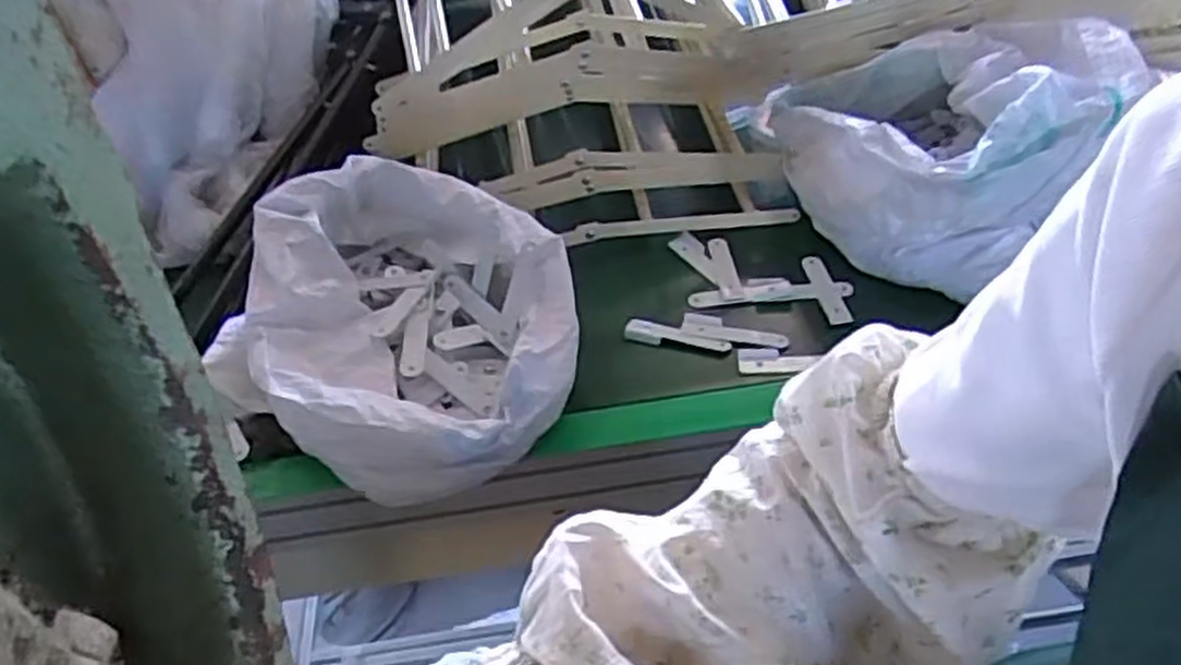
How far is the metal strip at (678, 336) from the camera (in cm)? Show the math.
Opposite edges: (624, 326), (729, 351)
Real size ≈ 9.9 cm
Apparent size = √((729 − 624)² + (351 − 326)²) = 108 px
Focal length ≈ 860 px
Distance from the camera = focal length × real size ÷ apparent size = 860 × 9.9 ÷ 108 = 78.8 cm
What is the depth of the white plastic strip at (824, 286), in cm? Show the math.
Opposite edges: (812, 256), (851, 323)
Real size ≈ 7.4 cm
Apparent size = √((851 − 812)² + (323 − 256)²) = 78 px
Distance from the camera = focal length × real size ÷ apparent size = 860 × 7.4 ÷ 78 = 81.6 cm
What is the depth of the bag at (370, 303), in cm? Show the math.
Opposite edges: (203, 354), (578, 354)
Real size ≈ 31.9 cm
Apparent size = 578 − 203 = 375 px
Distance from the camera = focal length × real size ÷ apparent size = 860 × 31.9 ÷ 375 = 73.2 cm
